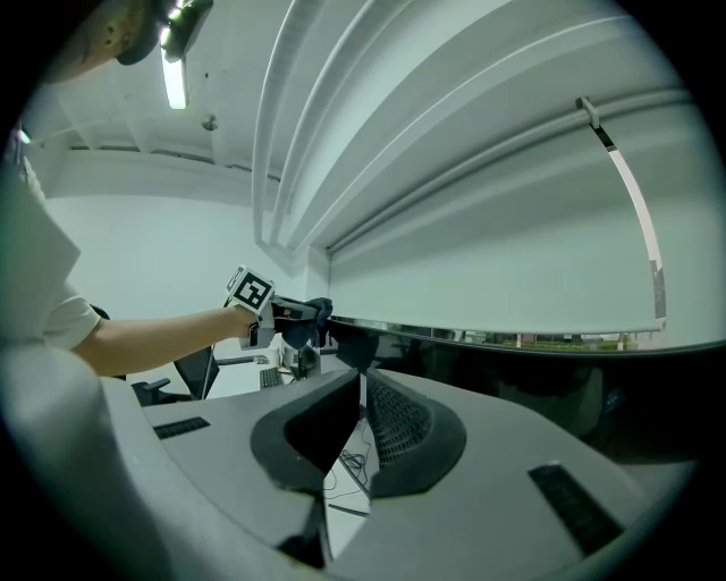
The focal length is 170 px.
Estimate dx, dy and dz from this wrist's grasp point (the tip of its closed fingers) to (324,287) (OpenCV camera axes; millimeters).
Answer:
(-341, -54, 1447)

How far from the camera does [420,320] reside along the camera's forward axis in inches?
26.97

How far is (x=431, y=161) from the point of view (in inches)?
21.98

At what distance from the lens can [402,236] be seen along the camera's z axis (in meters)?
0.826

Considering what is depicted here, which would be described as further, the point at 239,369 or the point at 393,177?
the point at 239,369

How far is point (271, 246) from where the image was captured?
212.5cm

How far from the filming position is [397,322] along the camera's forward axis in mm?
795

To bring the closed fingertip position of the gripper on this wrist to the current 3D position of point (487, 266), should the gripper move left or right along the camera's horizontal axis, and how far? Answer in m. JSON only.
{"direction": "right", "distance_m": 0.400}

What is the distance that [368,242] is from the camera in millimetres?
1087

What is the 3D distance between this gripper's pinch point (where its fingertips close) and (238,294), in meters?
0.274

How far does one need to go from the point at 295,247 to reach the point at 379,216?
1537mm

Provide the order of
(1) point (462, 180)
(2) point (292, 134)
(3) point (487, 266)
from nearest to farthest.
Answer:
(3) point (487, 266) → (1) point (462, 180) → (2) point (292, 134)

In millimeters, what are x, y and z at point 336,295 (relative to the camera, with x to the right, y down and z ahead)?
(-222, 66, 1426)

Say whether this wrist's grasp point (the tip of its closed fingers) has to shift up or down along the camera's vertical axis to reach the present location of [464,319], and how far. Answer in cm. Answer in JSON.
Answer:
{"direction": "down", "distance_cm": 5.4}

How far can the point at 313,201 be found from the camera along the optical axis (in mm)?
1188

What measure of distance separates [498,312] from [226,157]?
10.867ft

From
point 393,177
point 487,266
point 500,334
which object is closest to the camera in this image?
point 500,334

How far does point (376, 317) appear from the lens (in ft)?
3.089

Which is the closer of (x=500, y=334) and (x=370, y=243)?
(x=500, y=334)

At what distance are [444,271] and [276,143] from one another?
98.99 inches

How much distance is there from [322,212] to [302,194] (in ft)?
1.392

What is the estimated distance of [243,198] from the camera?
76.89 inches

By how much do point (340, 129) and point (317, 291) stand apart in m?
1.214

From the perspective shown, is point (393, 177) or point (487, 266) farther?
point (393, 177)

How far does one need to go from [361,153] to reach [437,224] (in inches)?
21.33

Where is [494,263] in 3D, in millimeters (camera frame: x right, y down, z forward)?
(406, -74, 453)

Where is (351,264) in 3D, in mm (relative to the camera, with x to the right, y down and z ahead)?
(-87, -169, 1258)
